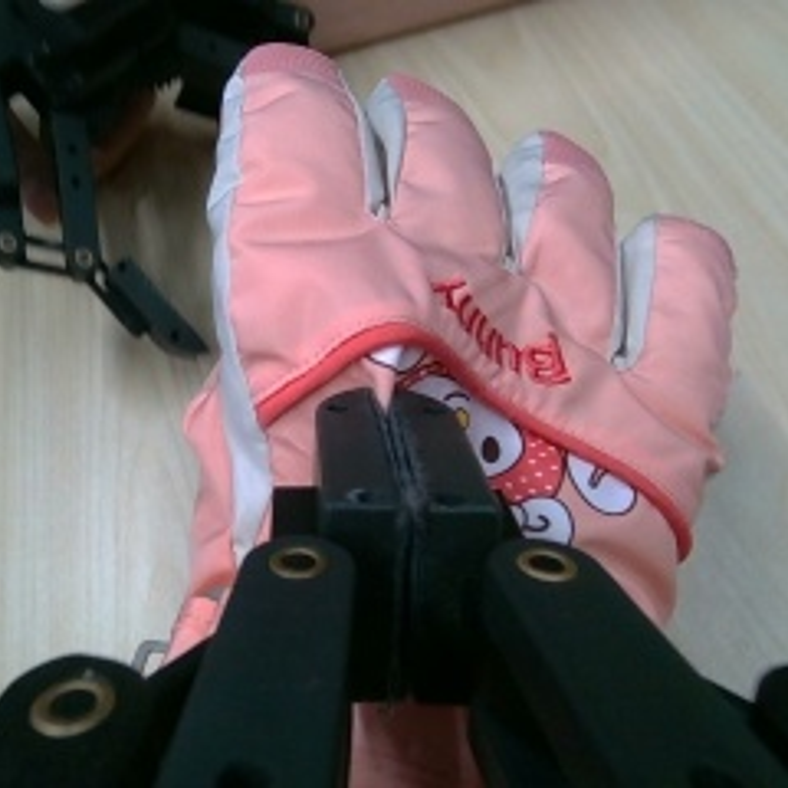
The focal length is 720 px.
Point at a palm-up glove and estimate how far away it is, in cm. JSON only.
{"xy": [421, 274], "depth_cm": 11.5}
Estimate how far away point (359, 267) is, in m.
0.117
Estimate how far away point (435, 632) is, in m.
0.077
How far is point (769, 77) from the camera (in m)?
0.271
